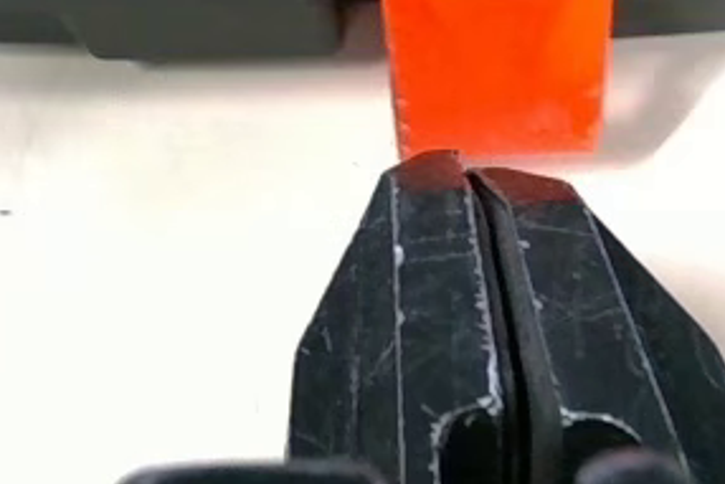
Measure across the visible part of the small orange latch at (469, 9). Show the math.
Real span ≈ 2.7 cm
Edges: (385, 15), (615, 1)
Span in the image = √((615 − 385)² + (15 − 1)²) = 230 px
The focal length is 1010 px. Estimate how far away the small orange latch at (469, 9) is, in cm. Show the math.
Distance from the camera = focal length × real span ÷ span in the image = 1010 × 2.7 ÷ 230 = 11.9 cm
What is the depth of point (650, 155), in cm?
14.5
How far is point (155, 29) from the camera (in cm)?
14.2
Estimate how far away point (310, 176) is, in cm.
14.5
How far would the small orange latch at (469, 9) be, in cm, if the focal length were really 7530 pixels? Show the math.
Distance from the camera = focal length × real span ÷ span in the image = 7530 × 2.7 ÷ 230 = 88.4 cm
